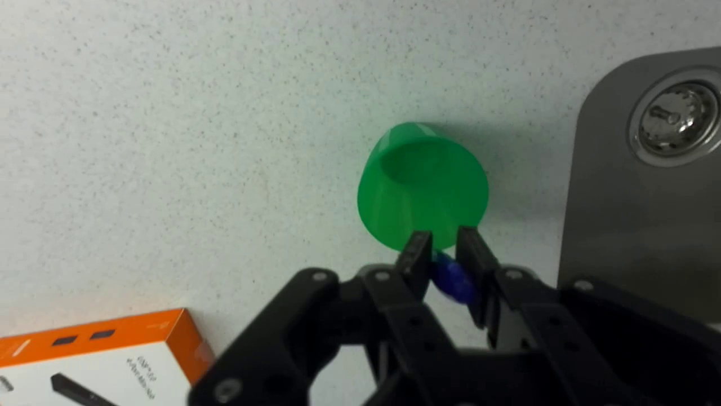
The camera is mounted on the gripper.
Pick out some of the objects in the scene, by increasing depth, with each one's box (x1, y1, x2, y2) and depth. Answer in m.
- green cup: [358, 122, 488, 251]; 0.313 m
- metal sink: [559, 47, 721, 323]; 0.341 m
- orange and white box: [0, 308, 214, 406]; 0.356 m

